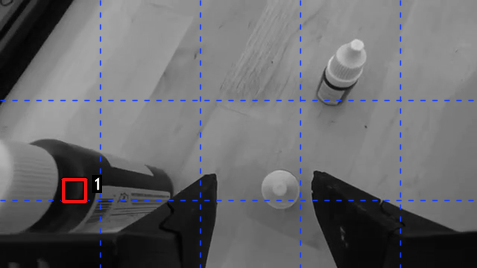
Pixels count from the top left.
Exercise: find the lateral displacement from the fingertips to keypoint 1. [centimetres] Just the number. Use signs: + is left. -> 6.4
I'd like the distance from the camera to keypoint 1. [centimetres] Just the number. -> 7.8
